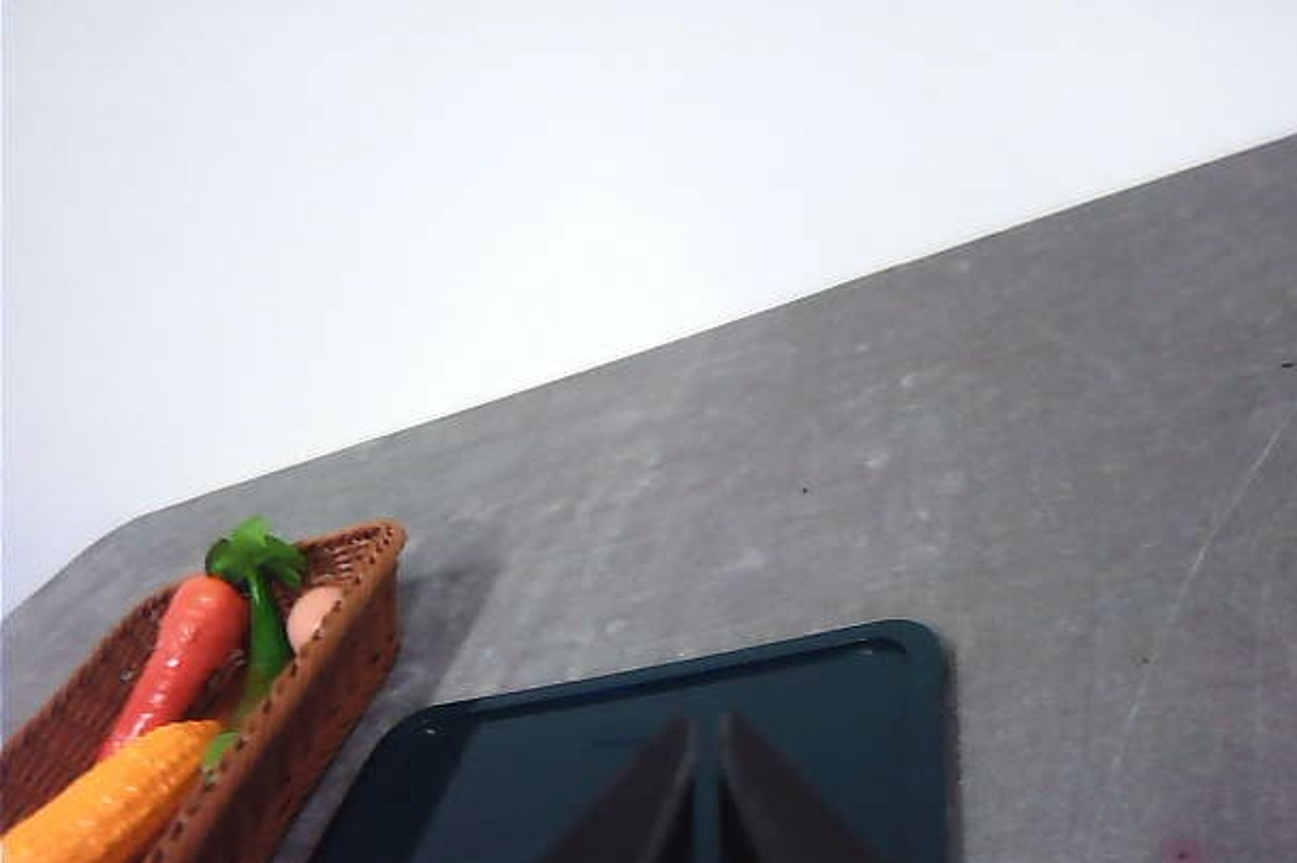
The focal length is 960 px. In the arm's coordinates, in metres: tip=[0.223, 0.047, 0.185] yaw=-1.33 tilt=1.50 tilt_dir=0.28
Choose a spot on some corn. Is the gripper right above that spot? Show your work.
Corn: at (97, 825)
Spot straight below the gripper: below the image
Gap right in the image ~ -0.342 m
Gap up in the image ~ 0.228 m
Image right, in the arm's axes = (cos(yaw), sin(yaw)) = (cos(-1.33), sin(-1.33)) = (0.238, -0.971)
Image up, in the arm's axes = (-sin(yaw), cos(yaw)) = (0.971, 0.238)
Move = gap right * image right + gap up * image up = -0.342 * (0.238, -0.971) + 0.228 * (0.971, 0.238) = (0.140, 0.386) m
New position = tip + move = (0.223, 0.047) + (0.140, 0.386) = (0.363, 0.433) m
Distance to move = sqrt(0.140**2 + 0.386**2) = 0.411 m
Lined up (within 0.02 m)? 0.411 >= 0.02, so no
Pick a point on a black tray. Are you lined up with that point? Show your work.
Black tray: at (853, 705)
Spot straight below the gripper: below the image
Gap right in the image ~ -0.009 m
Gap up in the image ~ 0.190 m
Image right, in the arm's axes = (cos(yaw), sin(yaw)) = (cos(-1.33), sin(-1.33)) = (0.238, -0.971)
Image up, in the arm's axes = (-sin(yaw), cos(yaw)) = (0.971, 0.238)
Move = gap right * image right + gap up * image up = -0.009 * (0.238, -0.971) + 0.190 * (0.971, 0.238) = (0.182, 0.054) m
New position = tip + move = (0.223, 0.047) + (0.182, 0.054) = (0.405, 0.101) m
Distance to move = sqrt(0.182**2 + 0.054**2) = 0.190 m
Lined up (within 0.02 m)? 0.190 >= 0.02, so no
